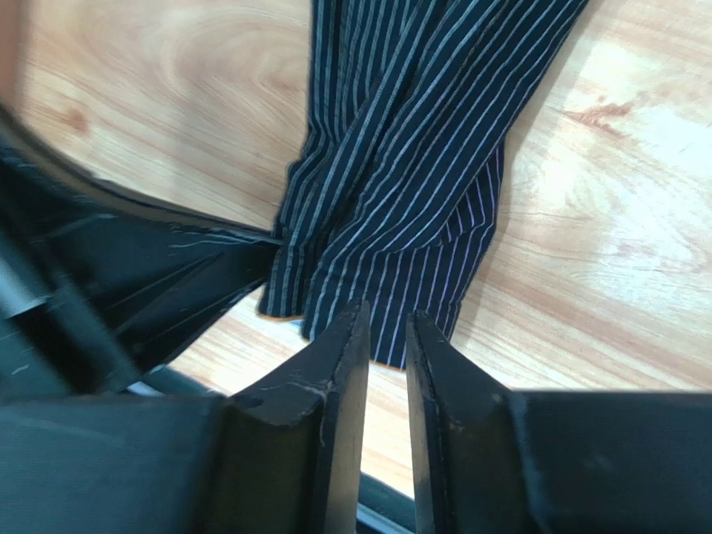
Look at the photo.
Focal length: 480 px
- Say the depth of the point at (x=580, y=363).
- 7.9 inches
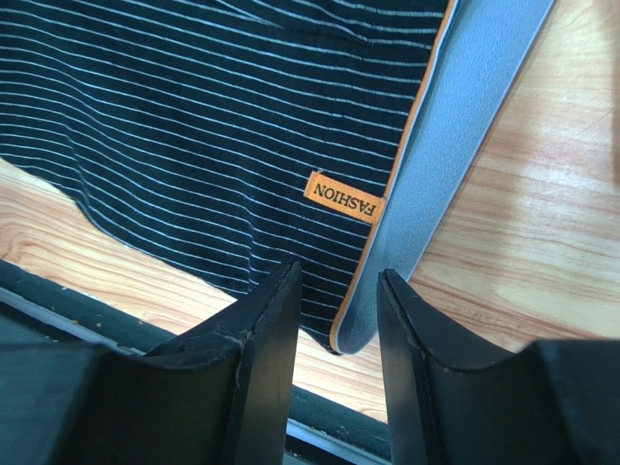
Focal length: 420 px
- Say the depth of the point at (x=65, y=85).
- 7.2 inches
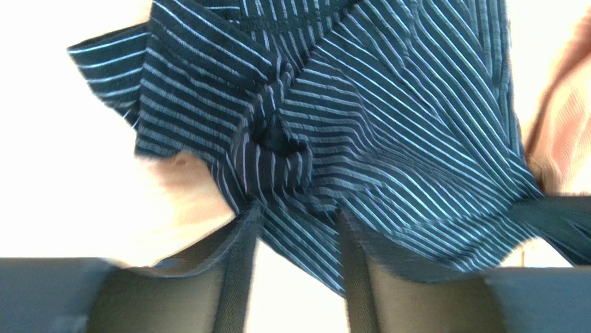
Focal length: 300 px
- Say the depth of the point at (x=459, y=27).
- 6.6 inches
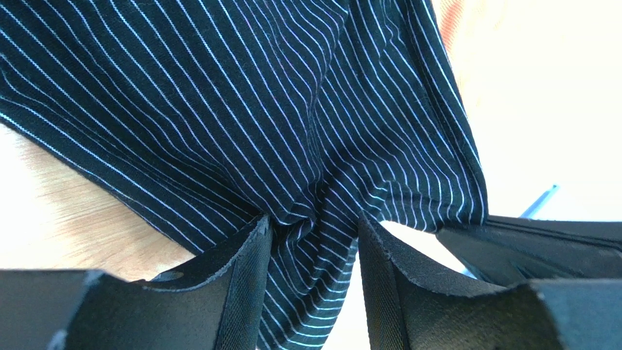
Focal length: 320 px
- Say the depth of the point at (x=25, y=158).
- 3.5 inches
